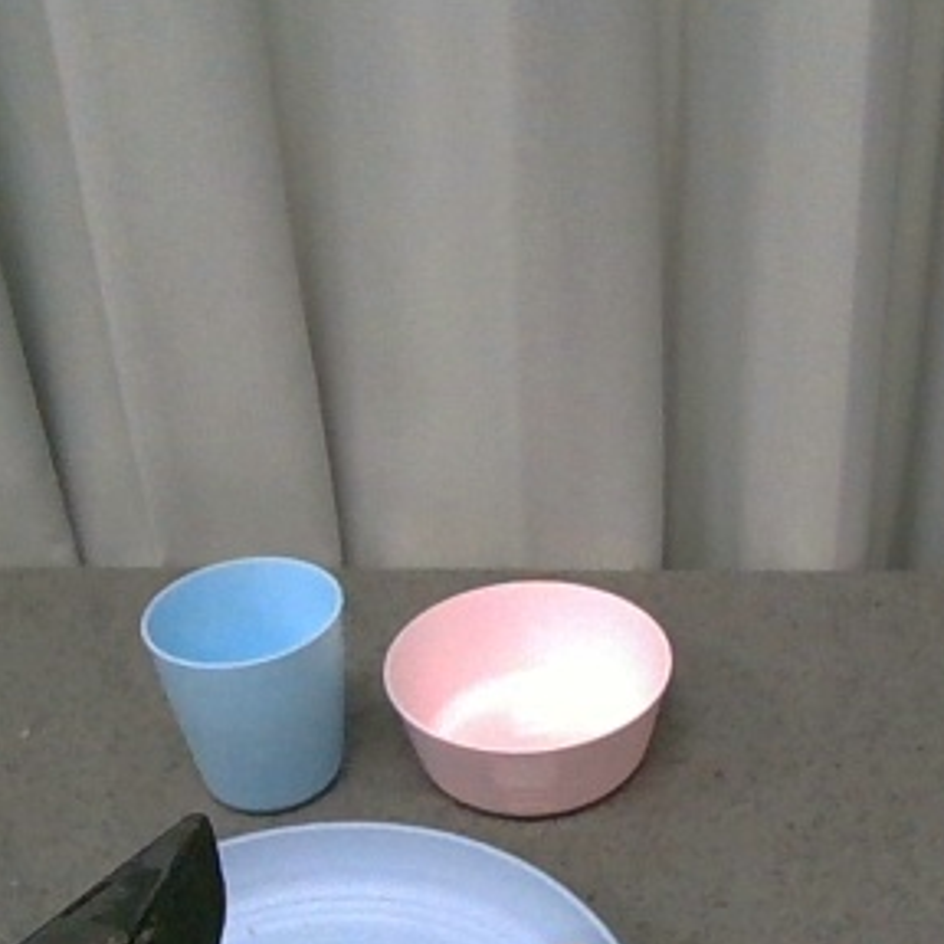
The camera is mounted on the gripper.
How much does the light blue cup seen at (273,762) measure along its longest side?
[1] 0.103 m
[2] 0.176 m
[1] 0.103 m
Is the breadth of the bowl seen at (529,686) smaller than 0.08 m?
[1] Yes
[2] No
[2] No
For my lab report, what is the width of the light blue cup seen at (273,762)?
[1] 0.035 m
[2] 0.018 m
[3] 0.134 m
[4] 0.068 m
[4] 0.068 m
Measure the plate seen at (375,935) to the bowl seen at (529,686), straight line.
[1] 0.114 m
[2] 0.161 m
[2] 0.161 m
